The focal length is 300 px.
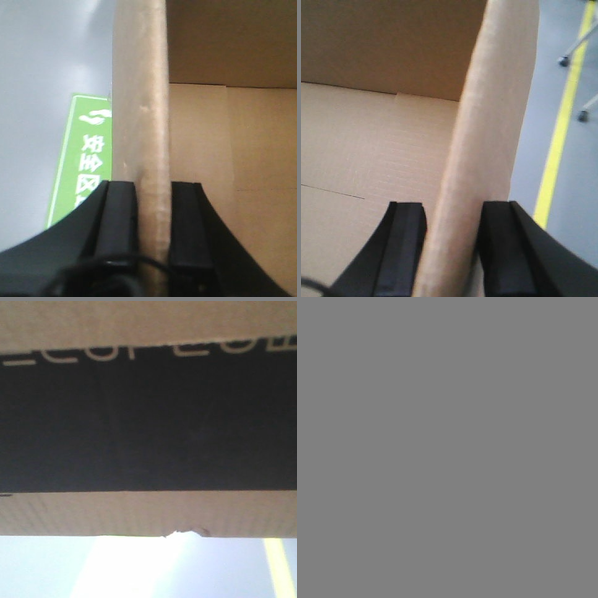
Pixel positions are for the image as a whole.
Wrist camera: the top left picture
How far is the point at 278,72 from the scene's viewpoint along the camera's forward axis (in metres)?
0.331

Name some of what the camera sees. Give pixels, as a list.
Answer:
- green floor sign (81,161)

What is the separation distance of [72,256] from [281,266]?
1.052 feet

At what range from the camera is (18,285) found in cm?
5.7

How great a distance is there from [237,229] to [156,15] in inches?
10.81

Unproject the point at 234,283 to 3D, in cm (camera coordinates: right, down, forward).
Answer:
(1.8, 2.8, 6.7)

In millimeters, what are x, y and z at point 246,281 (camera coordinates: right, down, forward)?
(21, 28, 68)

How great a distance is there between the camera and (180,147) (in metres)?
0.347

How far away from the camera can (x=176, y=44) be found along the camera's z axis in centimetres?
27.0

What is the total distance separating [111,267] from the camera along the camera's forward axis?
7.5 cm

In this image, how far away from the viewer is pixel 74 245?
0.074 meters

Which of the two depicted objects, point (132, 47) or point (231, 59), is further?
point (231, 59)

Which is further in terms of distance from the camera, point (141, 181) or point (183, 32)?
point (183, 32)

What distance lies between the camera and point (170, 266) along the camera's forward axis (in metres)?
0.078

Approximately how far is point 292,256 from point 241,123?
0.508ft

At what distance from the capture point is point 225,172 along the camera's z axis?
35.1cm
